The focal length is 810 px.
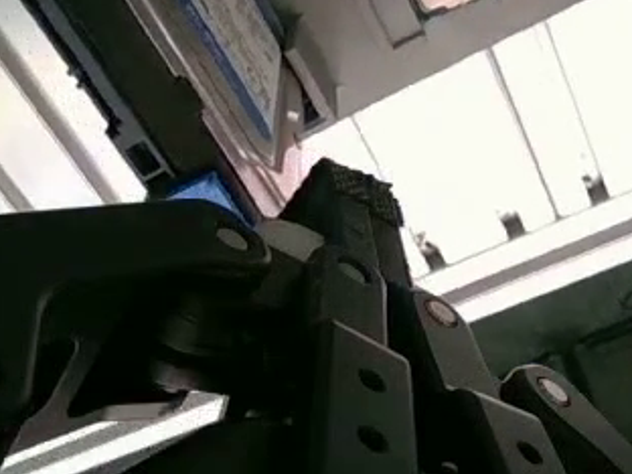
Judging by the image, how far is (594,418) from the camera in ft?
0.386

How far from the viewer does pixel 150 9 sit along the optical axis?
0.588 ft

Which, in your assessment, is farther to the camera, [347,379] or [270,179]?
[270,179]

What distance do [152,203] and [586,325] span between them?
1.423 metres

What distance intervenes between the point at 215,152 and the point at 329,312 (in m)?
0.090

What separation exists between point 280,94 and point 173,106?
85 mm

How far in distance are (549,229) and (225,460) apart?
32.2 centimetres

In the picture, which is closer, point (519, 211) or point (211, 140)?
point (211, 140)

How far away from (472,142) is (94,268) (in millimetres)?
285

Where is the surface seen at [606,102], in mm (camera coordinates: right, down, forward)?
(124, -58, 348)

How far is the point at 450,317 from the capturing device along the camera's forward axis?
13.0 cm

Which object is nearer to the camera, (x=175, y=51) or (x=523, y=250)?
(x=175, y=51)

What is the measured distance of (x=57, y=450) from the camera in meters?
0.451

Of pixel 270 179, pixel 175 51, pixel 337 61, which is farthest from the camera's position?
pixel 337 61

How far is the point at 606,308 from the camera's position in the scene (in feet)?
4.642

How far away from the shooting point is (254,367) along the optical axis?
11.1cm

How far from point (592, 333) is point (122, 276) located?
1.439 meters

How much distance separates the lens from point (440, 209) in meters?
0.376

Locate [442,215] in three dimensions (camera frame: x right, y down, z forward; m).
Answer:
(0.059, -0.010, 0.377)

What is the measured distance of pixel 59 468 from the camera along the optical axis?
45.8 cm

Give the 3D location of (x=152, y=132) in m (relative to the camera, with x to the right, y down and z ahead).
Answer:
(-0.038, -0.024, 0.186)

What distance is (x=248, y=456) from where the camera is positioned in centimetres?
8.4

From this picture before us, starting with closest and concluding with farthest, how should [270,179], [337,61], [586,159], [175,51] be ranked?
[175,51], [270,179], [337,61], [586,159]
